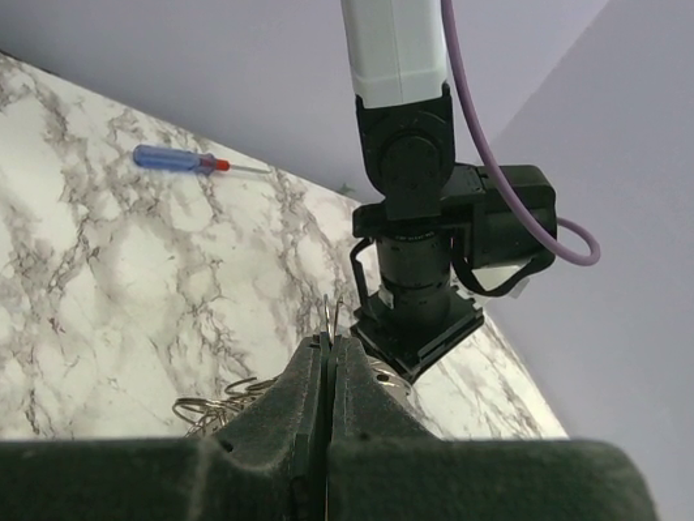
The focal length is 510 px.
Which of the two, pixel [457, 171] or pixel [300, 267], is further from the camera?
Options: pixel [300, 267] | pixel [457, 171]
pixel [300, 267]
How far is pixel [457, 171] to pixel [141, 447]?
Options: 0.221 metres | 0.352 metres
0.352 metres
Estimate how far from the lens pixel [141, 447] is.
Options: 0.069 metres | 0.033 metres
0.033 metres
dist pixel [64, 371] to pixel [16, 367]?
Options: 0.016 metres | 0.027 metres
0.027 metres
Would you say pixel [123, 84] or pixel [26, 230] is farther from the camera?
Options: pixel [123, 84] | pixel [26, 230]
pixel [123, 84]
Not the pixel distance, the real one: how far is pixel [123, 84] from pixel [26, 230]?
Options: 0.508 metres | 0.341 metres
0.341 metres
